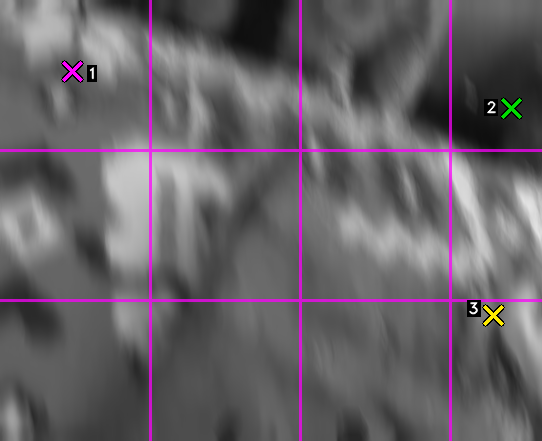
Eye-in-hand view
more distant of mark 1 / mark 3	mark 3
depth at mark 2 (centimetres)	154
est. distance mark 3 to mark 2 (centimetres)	133
